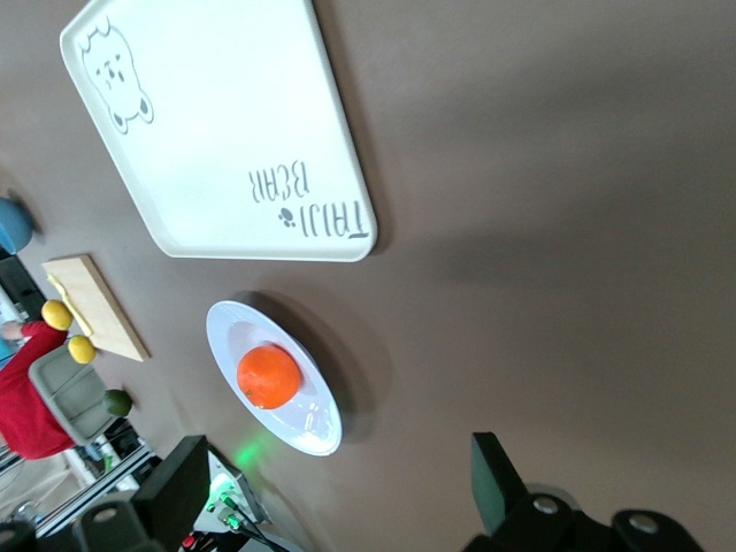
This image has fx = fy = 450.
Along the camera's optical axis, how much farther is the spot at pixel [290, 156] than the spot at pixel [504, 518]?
251 millimeters
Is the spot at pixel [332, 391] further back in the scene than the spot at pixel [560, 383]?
Yes
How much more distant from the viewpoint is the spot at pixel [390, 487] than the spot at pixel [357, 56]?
260 millimeters
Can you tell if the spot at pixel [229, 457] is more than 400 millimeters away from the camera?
Yes
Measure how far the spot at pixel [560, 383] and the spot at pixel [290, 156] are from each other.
269 millimeters
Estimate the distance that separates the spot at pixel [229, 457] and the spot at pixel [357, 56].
870 millimeters
